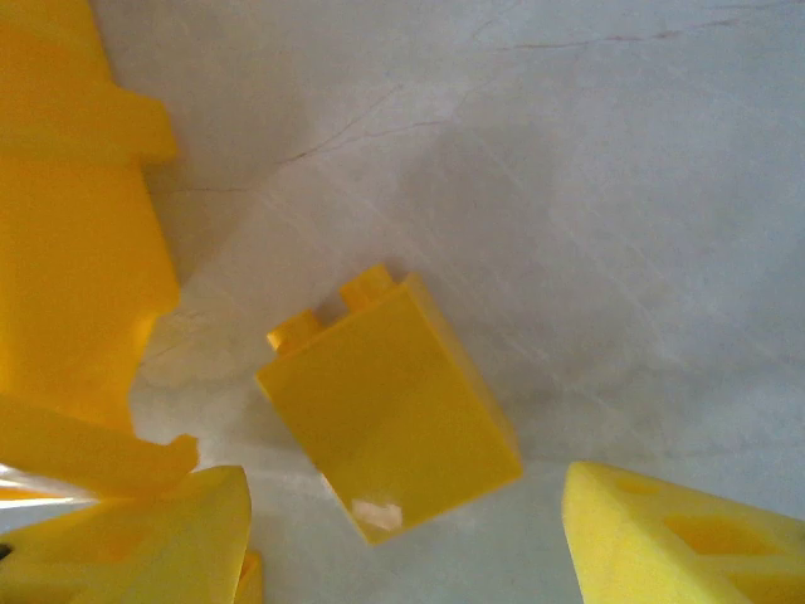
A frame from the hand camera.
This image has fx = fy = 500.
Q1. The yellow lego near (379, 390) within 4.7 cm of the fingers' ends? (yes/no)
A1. yes

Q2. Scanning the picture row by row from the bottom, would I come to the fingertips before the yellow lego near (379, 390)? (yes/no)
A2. yes

